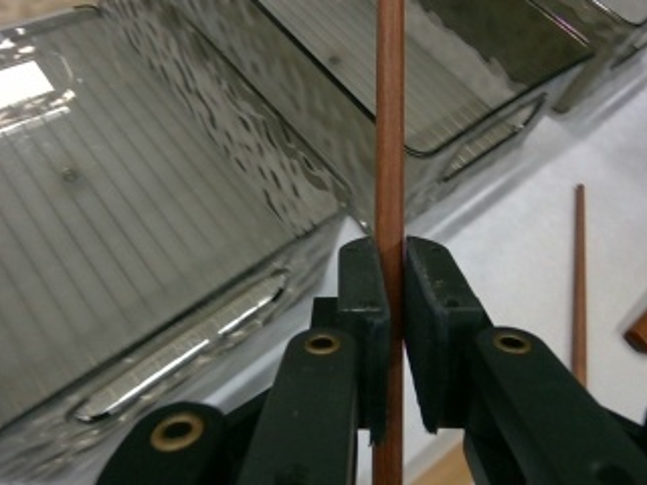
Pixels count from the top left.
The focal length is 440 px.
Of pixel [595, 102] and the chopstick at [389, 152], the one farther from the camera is pixel [595, 102].
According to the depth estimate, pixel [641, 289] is 25.6 centimetres from the camera.
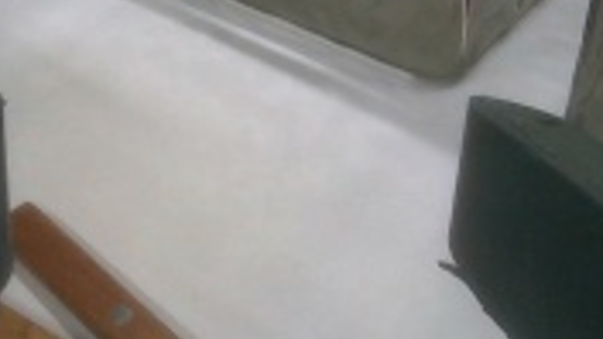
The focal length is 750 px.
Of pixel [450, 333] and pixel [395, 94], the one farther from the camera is pixel [395, 94].
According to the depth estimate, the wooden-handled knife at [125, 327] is 19.3 centimetres from the camera.
